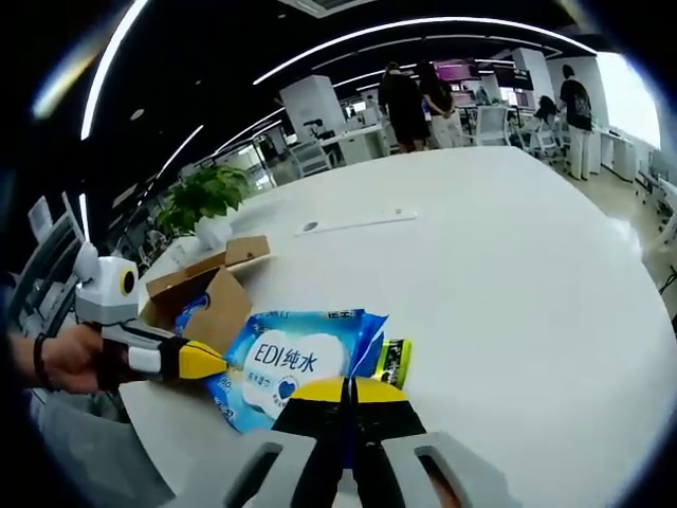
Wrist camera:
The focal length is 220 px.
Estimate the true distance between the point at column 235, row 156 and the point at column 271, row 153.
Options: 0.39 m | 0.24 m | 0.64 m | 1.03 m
1.03 m
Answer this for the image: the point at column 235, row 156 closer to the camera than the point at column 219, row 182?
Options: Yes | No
No
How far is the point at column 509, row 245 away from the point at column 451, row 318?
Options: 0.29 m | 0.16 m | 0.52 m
0.16 m
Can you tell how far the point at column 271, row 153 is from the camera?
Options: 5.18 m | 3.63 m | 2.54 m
5.18 m
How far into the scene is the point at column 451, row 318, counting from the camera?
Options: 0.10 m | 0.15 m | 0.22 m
0.22 m
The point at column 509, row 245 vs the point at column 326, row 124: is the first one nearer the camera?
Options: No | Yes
Yes
